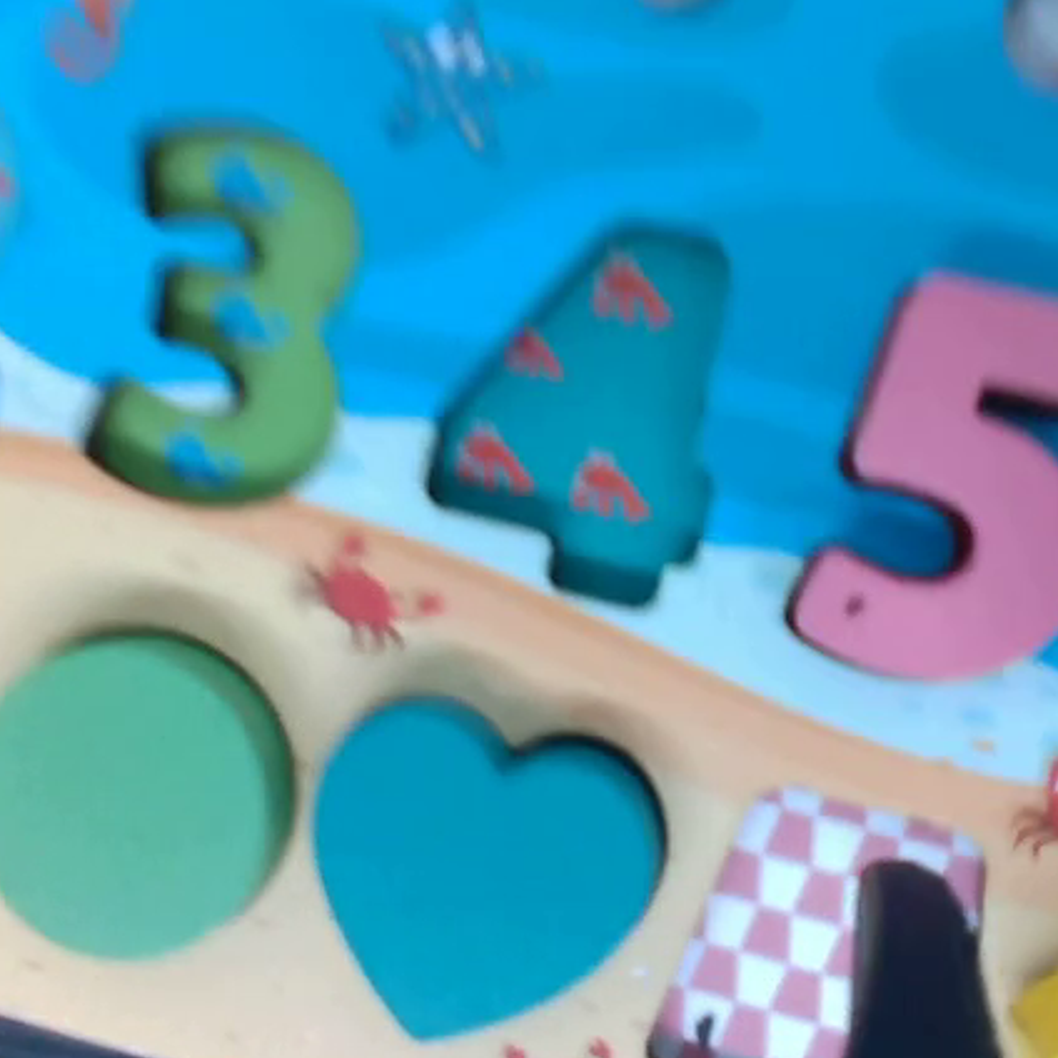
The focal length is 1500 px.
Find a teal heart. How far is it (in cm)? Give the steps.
Position in the image: (485, 867)
Endpoints: (338, 917), (635, 769)
Size in pixels = √((635 - 338)² + (917 - 769)²) = 332 px
Actual size ≈ 2.3 cm
Distance from the camera = focal length × actual size / size in pixels = 1500 × 2.3 / 332 = 10.4 cm
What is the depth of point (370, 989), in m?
0.110
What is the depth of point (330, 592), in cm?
10.7
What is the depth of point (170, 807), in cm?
10.5
